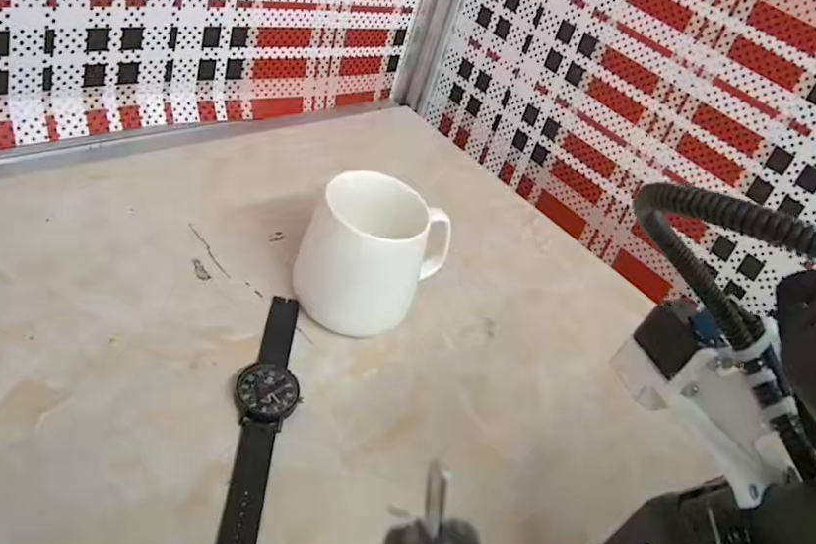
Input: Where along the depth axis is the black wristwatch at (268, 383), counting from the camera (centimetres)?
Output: 42.8 centimetres
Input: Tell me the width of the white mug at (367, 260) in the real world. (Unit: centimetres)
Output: 9.0 centimetres
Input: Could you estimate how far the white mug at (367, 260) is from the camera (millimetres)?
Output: 457 millimetres
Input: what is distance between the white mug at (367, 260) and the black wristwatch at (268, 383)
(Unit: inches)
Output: 3.9 inches
